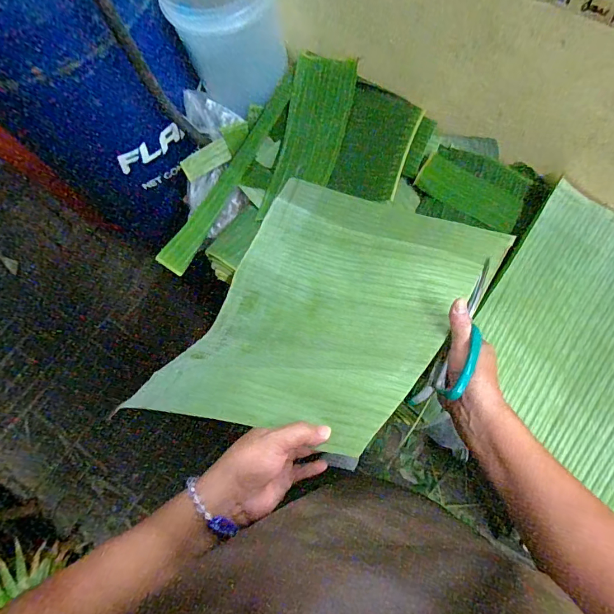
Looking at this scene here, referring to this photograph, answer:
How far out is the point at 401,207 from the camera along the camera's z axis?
0.603m

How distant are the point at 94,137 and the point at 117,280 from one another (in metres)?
0.253

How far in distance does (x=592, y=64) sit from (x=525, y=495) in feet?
1.521

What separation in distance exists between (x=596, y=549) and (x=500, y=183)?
50.0 centimetres

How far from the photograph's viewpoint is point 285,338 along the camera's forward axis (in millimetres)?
527

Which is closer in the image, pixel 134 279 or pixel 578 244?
pixel 578 244

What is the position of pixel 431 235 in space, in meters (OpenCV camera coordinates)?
(0.177, -0.099, 0.561)

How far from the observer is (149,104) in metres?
0.690

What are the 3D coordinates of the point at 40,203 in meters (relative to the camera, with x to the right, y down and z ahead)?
(-0.407, -0.157, 0.670)

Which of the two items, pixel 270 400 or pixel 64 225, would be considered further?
pixel 64 225

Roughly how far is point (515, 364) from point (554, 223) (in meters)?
0.211

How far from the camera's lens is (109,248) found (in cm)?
77.7

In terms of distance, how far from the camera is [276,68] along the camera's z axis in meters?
0.667

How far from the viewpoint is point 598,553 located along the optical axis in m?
0.280

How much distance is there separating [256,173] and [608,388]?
2.007 ft

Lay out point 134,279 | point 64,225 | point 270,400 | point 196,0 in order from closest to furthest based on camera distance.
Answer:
point 270,400 < point 196,0 < point 64,225 < point 134,279

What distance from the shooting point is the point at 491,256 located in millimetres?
515

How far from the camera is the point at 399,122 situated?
0.640 metres

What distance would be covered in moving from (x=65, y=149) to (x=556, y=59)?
687mm

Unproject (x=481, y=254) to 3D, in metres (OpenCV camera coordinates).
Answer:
(0.233, -0.069, 0.519)

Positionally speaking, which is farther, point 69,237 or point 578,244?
point 69,237

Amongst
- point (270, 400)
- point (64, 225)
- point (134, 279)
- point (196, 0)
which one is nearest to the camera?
point (270, 400)

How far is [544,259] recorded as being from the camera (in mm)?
548
